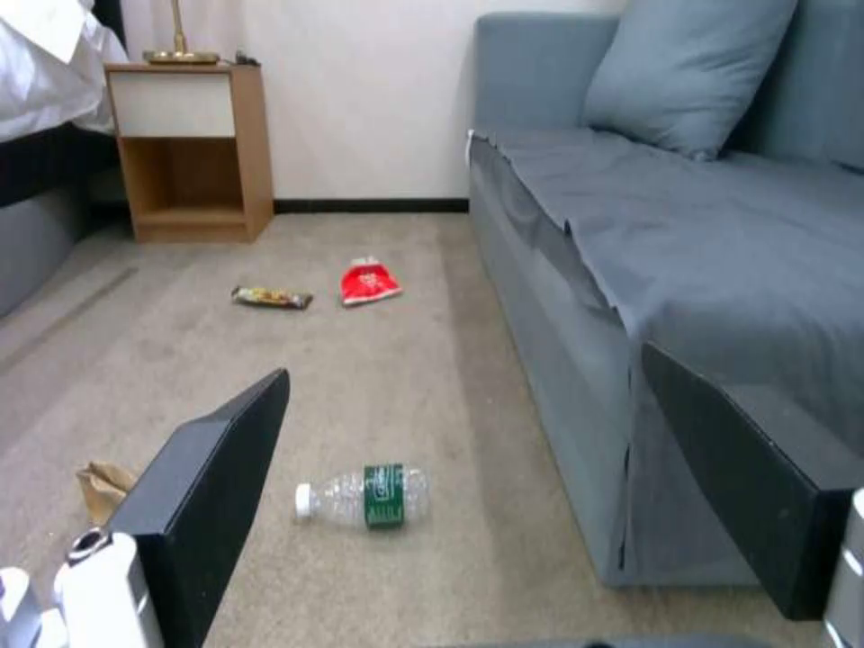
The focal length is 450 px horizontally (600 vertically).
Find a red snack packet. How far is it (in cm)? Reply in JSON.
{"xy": [367, 282], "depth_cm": 119.2}
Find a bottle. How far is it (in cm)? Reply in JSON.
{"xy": [382, 496], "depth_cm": 58.4}
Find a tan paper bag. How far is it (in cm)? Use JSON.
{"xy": [106, 482], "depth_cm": 59.6}
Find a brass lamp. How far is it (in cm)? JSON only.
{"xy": [181, 55], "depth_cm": 139.7}
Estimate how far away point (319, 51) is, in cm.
167.7
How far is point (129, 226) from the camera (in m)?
1.687
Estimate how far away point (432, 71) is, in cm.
171.9
